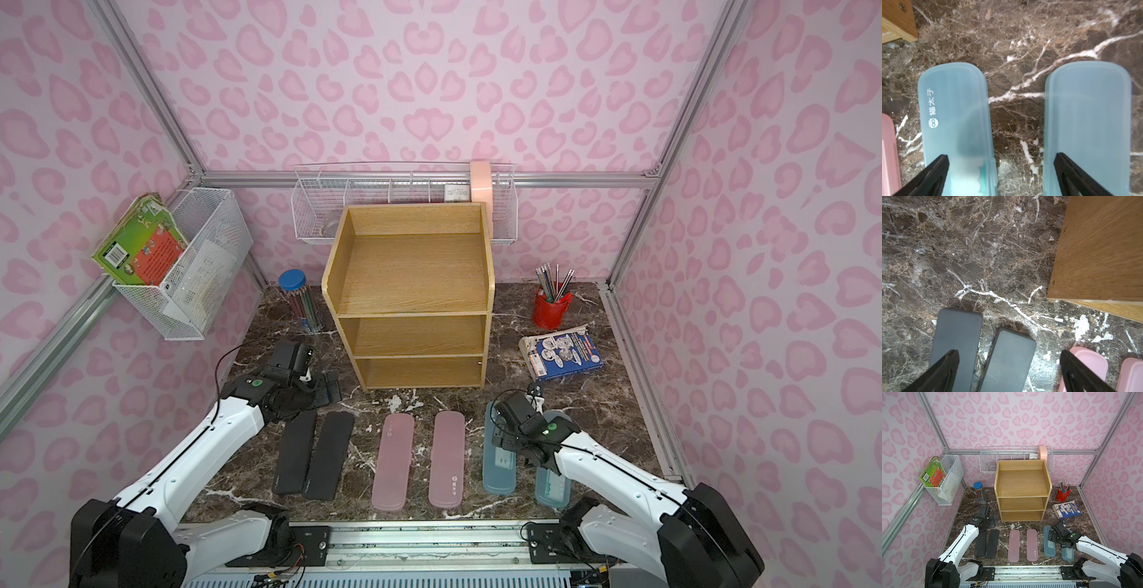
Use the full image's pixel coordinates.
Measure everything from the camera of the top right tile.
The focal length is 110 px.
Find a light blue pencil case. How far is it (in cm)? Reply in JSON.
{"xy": [954, 127], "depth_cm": 12.6}
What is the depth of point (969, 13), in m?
0.13
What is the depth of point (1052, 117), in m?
0.12
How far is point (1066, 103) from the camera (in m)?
0.12
